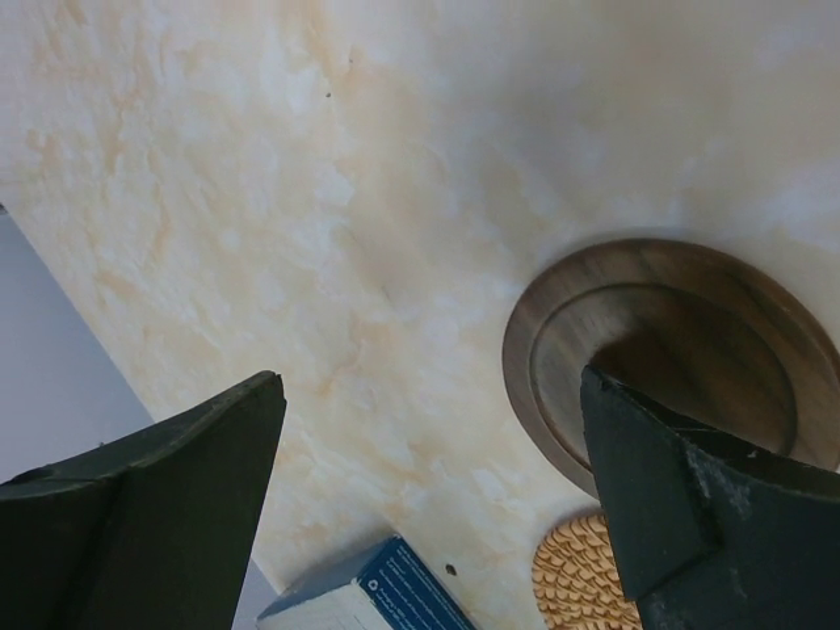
the dark brown wooden coaster at (680, 320) is the destination; in depth from the camera, the woven tan round coaster at (579, 593) goes closer
To line the dark brown wooden coaster at (680, 320) up with the gripper, the robot's other arm would have to move it in this image to the left.
If the robot picked up the dark brown wooden coaster at (680, 320), it would carry it to the blue-and-white box at (383, 589) by moving it to the left in the frame.
In this shot, the vertical image direction of the woven tan round coaster at (579, 593) with respect to the dark brown wooden coaster at (680, 320) is down.
Horizontally, the woven tan round coaster at (579, 593) falls on this side of the gripper in the photo: right
